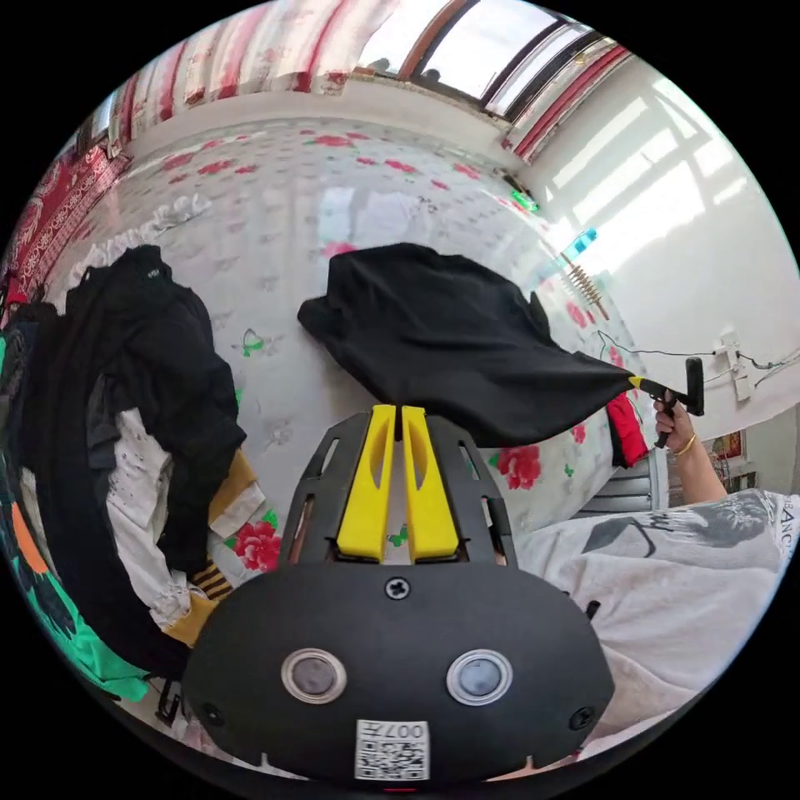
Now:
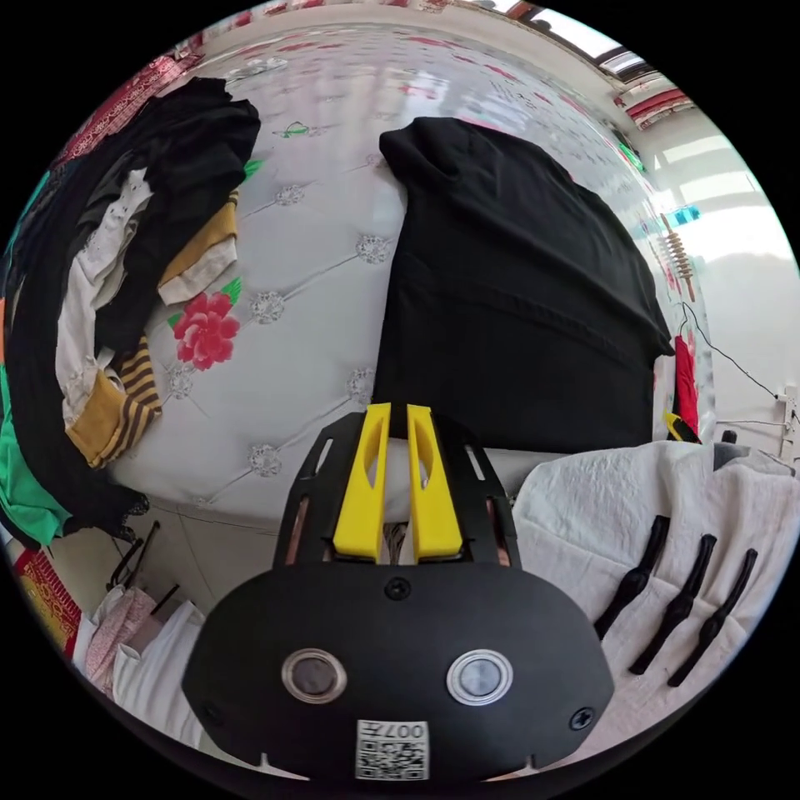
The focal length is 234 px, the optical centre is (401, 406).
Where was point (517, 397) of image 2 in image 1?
hidden
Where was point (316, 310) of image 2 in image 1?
hidden
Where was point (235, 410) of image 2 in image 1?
hidden
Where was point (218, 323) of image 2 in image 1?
[269, 542]
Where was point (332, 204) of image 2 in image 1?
[315, 437]
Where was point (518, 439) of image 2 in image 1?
hidden
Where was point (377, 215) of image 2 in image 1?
hidden
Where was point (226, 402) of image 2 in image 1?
hidden
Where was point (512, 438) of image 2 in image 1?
hidden
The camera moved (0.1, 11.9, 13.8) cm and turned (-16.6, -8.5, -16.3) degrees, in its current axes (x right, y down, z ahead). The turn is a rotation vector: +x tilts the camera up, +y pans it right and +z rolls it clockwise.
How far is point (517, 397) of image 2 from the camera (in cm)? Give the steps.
Match in image 1: hidden, so can't triangulate
Depth: about 22.7 cm
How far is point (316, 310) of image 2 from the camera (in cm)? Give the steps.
Match in image 1: hidden, so can't triangulate
Depth: about 18.0 cm
